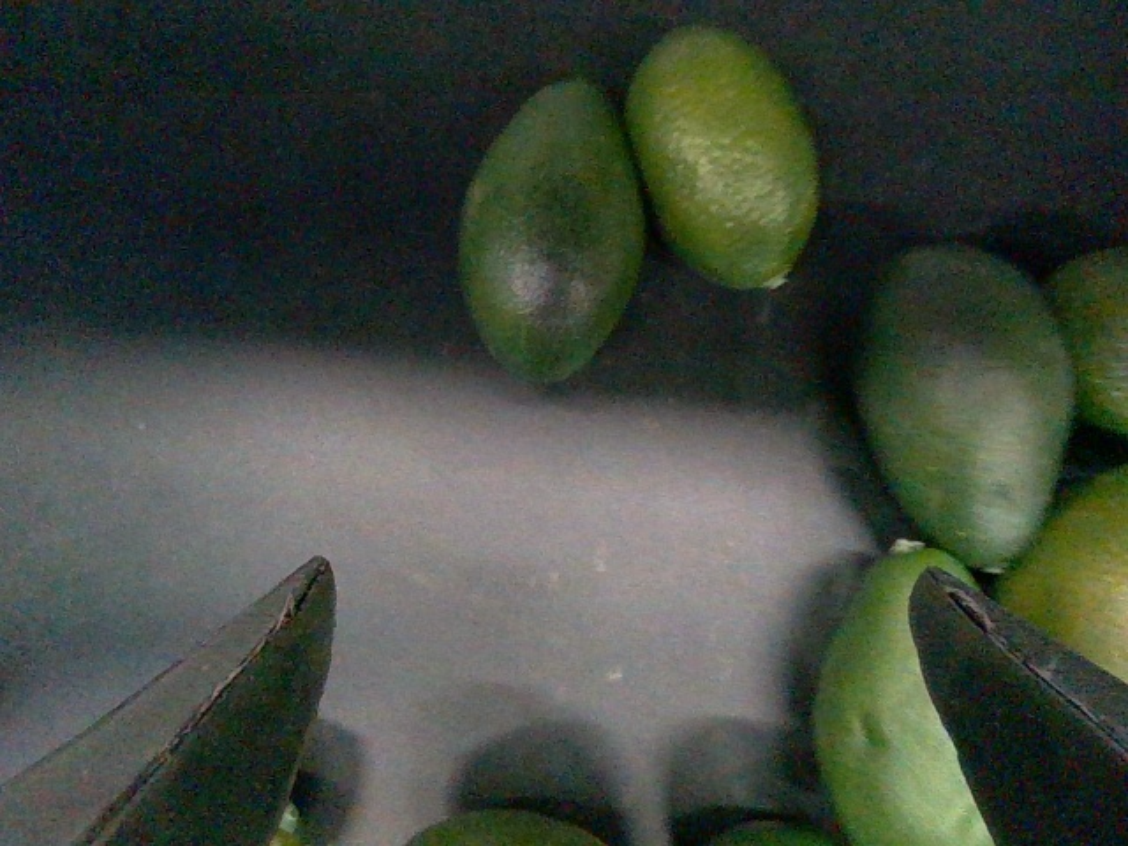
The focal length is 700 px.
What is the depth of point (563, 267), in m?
0.203
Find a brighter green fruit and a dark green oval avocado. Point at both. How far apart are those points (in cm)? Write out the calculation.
Brighter green fruit: pixel (723, 157), depth ≈ 20.7 cm
Dark green oval avocado: pixel (549, 231), depth ≈ 20.3 cm
Gap across the image ≈ 5.7 cm
Depth gap = 20.7 - 20.3 = 0.4 cm
Total distance = √(gap across the image² + depth gap²) = √(5.7² + 0.4²) = 5.7 cm
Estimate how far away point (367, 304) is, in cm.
24.5
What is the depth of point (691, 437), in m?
0.237
